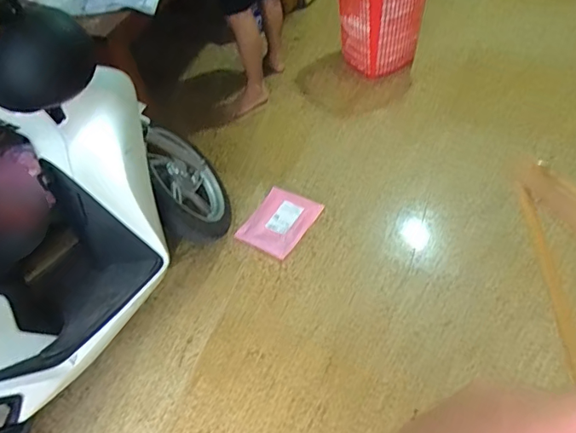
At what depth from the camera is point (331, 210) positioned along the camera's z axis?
6.489 feet

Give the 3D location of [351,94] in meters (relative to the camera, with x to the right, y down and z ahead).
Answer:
(0.312, -0.601, 2.377)

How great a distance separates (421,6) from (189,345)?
1814 mm

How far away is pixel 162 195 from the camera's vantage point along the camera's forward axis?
1714mm

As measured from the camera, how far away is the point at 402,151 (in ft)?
6.999

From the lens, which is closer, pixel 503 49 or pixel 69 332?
pixel 69 332

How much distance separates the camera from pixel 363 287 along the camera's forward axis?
1738 mm

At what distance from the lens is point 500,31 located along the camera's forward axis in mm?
2529

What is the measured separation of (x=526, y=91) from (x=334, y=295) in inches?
53.73

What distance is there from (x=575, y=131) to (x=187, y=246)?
169.8cm

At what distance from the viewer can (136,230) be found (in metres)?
1.557

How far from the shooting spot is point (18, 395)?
123.2 cm

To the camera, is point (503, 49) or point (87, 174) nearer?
point (87, 174)

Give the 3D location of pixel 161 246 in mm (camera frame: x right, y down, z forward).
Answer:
(-401, 96, 1531)

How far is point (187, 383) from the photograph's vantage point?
1.606 metres

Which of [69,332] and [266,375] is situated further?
[266,375]

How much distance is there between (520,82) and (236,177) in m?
1.412

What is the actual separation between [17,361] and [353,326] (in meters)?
1.005

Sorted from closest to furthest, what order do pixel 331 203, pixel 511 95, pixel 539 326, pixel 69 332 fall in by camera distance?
pixel 69 332, pixel 539 326, pixel 331 203, pixel 511 95

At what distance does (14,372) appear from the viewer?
1.228 metres

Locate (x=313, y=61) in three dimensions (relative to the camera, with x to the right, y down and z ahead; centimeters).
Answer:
(13.7, -81.5, 254.8)

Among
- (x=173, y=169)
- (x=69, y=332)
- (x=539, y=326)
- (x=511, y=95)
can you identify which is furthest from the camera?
(x=511, y=95)
